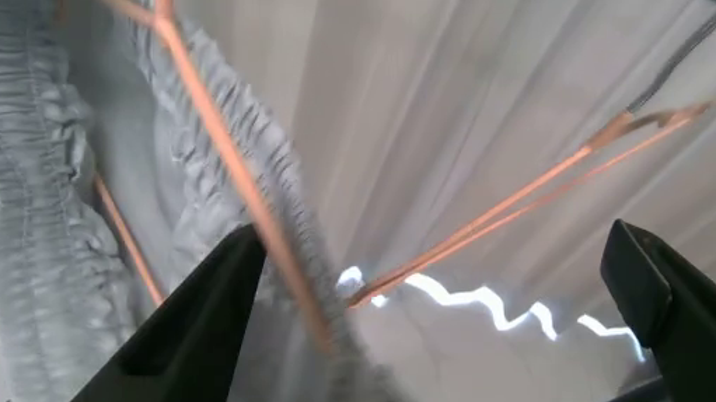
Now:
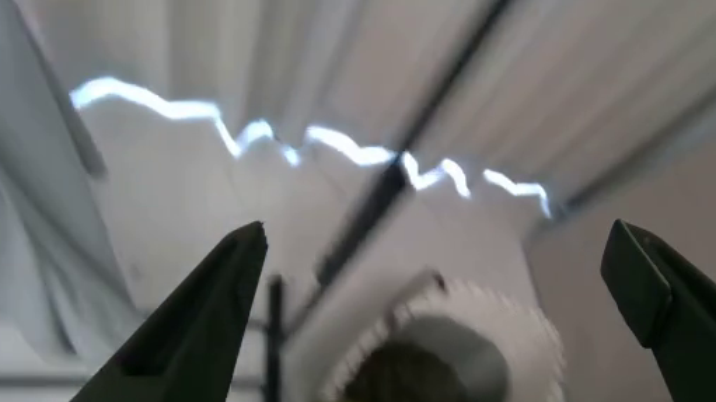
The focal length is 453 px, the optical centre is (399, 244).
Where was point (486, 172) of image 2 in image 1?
[580, 316]
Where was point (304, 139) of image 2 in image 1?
[395, 284]
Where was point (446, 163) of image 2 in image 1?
[535, 306]
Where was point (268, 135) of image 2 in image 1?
[357, 278]
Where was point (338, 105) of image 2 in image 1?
[431, 253]
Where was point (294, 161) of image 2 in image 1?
[382, 305]
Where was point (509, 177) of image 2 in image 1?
[599, 319]
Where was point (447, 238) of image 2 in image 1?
[538, 389]
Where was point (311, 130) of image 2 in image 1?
[403, 277]
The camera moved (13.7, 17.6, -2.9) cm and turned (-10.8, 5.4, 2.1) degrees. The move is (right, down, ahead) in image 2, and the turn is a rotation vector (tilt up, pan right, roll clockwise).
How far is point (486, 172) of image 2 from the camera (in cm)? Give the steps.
Match in image 1: (580, 316)
Lens distortion: small
With the camera's turn undone = (580, 316) rotated by (10.8, -5.4, -2.1) degrees = (531, 223)
Parallax in y = 223 - 172 = 51 px
Pixels from centre = 223 - 244 = -21 px
Depth = (focal length × move down - pixels from centre × move ahead) / parallax = (453 × 17.6 - (-21) × (-2.9)) / 51 = (7972.8 - 60.9) / 51 = 7911.9 / 51 = 155.1 cm
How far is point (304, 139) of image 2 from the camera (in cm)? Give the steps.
Match in image 1: (395, 284)
Lens distortion: small
With the camera's turn undone = (395, 284) rotated by (10.8, -5.4, -2.1) degrees = (352, 199)
Parallax in y = 199 - 139 = 60 px
Pixels from centre = 199 - 244 = -45 px
Depth = (focal length × move down - pixels from centre × move ahead) / parallax = (453 × 17.6 - (-45) × (-2.9)) / 60 = (7972.8 - 130.5) / 60 = 7842.3 / 60 = 130.7 cm
